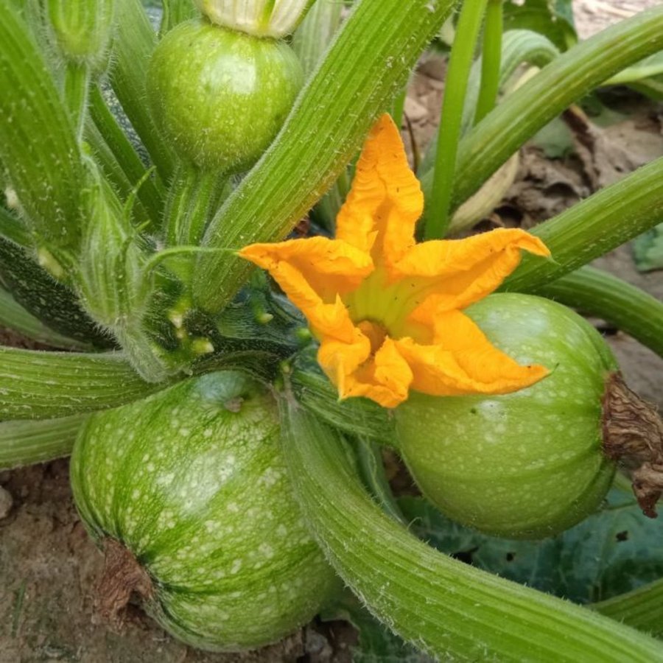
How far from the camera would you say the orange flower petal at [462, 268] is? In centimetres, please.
roughly 54.9 centimetres
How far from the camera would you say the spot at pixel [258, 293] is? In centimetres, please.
roughly 66.0 centimetres
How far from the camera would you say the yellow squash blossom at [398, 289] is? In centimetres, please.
roughly 58.1 centimetres
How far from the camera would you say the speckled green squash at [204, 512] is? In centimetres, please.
roughly 63.7 centimetres
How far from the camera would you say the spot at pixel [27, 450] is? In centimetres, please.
roughly 69.2 centimetres
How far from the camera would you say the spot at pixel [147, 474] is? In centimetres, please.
roughly 64.4 centimetres
